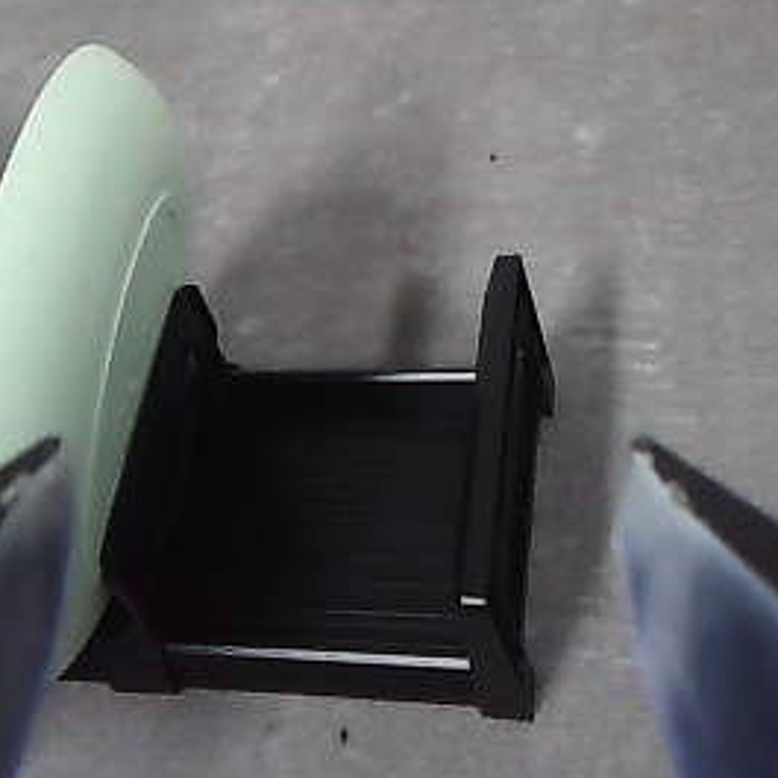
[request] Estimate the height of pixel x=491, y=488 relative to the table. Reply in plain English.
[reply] It's 7.5 cm up.
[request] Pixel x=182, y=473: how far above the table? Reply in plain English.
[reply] It's 2.6 cm up.
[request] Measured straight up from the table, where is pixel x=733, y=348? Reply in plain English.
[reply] Its height is 0.0 cm.
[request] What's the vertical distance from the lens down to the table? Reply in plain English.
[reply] It's 40.3 cm up.
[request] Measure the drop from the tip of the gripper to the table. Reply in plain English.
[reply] The drop is 28.8 cm.
